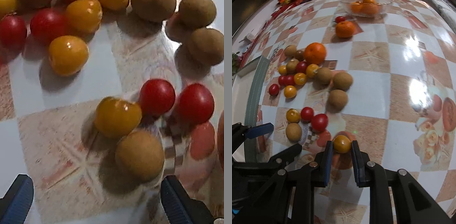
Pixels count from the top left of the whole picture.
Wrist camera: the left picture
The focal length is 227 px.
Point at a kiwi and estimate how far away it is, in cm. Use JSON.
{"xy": [139, 157], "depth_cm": 10.6}
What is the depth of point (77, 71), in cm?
12.0
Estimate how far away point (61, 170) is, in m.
0.124
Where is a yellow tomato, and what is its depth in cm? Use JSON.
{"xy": [117, 116], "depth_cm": 11.0}
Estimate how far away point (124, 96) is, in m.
0.129
